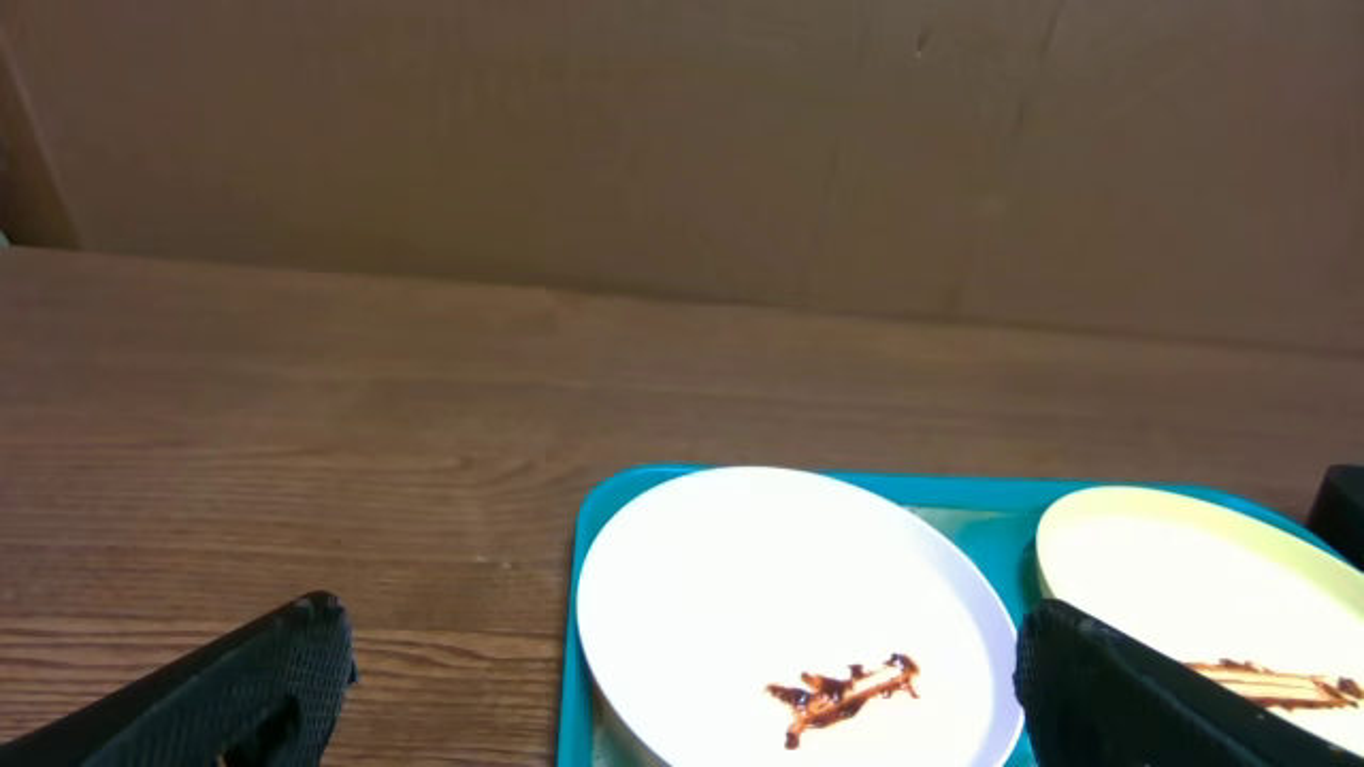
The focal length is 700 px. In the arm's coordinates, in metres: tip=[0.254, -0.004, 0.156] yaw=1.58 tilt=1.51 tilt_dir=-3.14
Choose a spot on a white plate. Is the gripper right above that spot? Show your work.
White plate: at (789, 586)
Going straight down, the gripper lands: below the image
Gap right in the image ~ 0.070 m
Gap up in the image ~ 0.170 m
Image right, in the arm's axes = (cos(yaw), sin(yaw)) = (cos(1.58), sin(1.58)) = (-0.009, 1.000)
Image up, in the arm's axes = (-sin(yaw), cos(yaw)) = (-1.000, -0.009)
Move = gap right * image right + gap up * image up = 0.070 * (-0.009, 1.000) + 0.170 * (-1.000, -0.009) = (-0.171, 0.068) m
Goal = tip + move = (0.254, -0.004) + (-0.171, 0.068) = (0.083, 0.064) m
Distance to move = sqrt((-0.171)**2 + 0.068**2) = 0.184 m
Lined up (within 0.02 m)? 0.184 >= 0.02, so no
